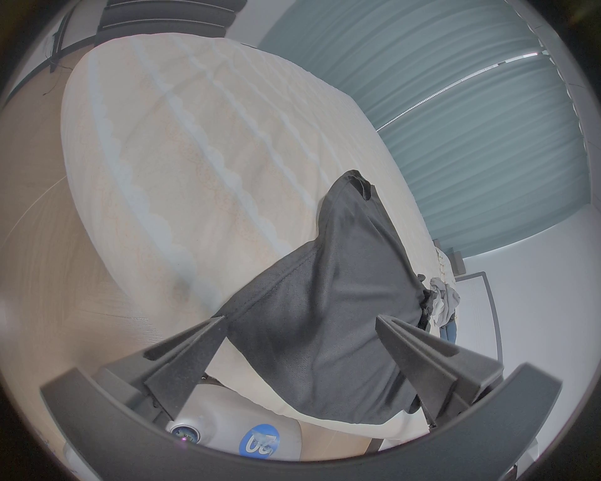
In this picture, how far from the camera is the spot at pixel 304,209? In centimetres, please.
Roughly 18.9 cm
In this picture, how far from the camera is the spot at pixel 212,309? In centimetres, please.
Roughly 10.3 cm
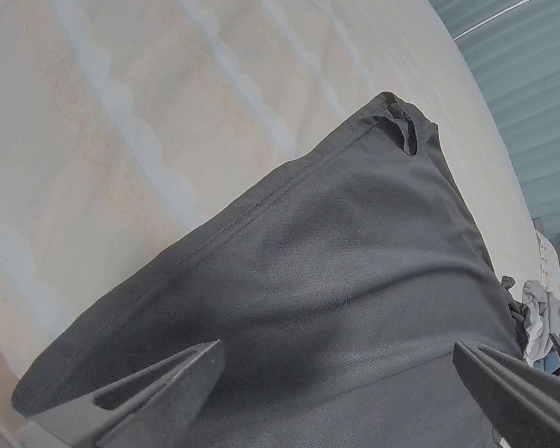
In this picture, how far from the camera is the spot at pixel 481,62? In centimetres, please.
Roughly 92.8 cm
In this picture, how far from the camera is the spot at pixel 221,159? In centimetres, please.
Roughly 13.5 cm
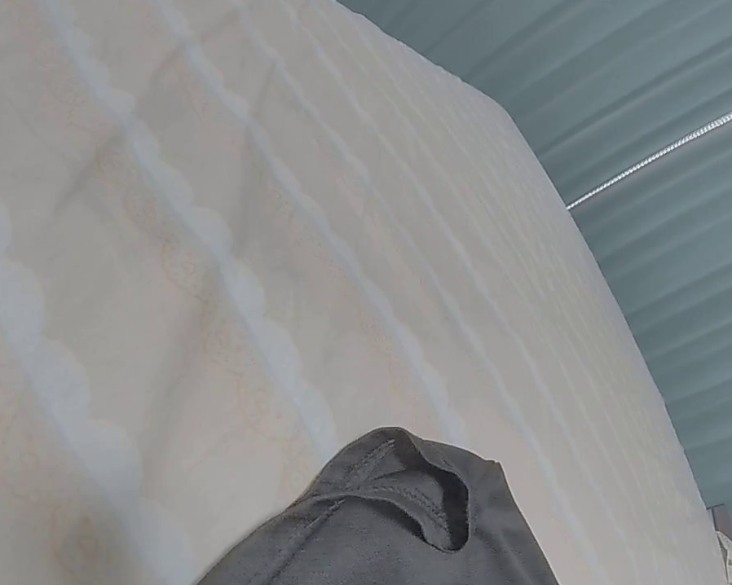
In this picture, how far from the camera is the spot at pixel 574,356? In centimetres, please.
Roughly 46.1 cm
In this picture, how far from the camera is the spot at pixel 287,103? In centimetres, please.
Roughly 28.0 cm
